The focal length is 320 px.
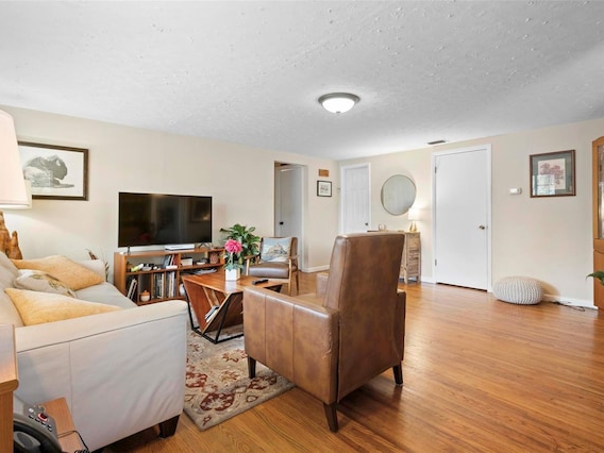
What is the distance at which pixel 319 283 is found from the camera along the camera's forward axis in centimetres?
237

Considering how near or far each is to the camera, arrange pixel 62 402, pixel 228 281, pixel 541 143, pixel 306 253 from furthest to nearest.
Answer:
pixel 306 253, pixel 541 143, pixel 228 281, pixel 62 402

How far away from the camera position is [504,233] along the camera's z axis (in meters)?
4.39

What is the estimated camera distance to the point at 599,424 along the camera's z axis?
1.64 meters

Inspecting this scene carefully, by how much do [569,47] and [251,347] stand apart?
2.93 metres

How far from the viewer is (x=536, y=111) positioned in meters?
3.37

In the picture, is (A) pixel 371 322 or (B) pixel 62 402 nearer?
(B) pixel 62 402

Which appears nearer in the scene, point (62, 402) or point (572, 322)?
point (62, 402)

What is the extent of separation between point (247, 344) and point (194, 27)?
2002 mm

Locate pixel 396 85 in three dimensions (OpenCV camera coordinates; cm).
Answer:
(82, -122, 275)

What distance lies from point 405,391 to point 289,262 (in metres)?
2.38

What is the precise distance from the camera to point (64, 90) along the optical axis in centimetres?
297

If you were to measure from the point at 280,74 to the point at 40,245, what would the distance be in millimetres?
3167

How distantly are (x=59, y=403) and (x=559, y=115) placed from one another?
4823mm

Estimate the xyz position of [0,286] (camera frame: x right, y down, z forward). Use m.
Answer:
(-1.60, 0.32, 1.77)

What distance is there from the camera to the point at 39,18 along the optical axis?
1908mm

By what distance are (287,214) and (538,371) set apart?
5.02m

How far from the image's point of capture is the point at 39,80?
2750mm

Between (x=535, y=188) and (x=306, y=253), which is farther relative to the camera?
(x=306, y=253)

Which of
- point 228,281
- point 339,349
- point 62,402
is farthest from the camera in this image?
point 228,281

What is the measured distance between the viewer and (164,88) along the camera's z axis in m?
2.89

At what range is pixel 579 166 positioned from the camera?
12.4ft

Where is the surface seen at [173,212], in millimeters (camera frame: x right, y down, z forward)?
(-1653, -185, 4211)
